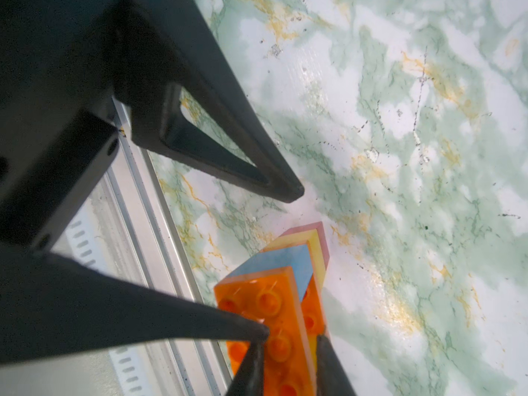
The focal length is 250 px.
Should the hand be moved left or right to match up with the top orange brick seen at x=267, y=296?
left
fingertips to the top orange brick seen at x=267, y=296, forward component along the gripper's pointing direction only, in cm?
0.8
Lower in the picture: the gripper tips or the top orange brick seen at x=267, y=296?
the gripper tips
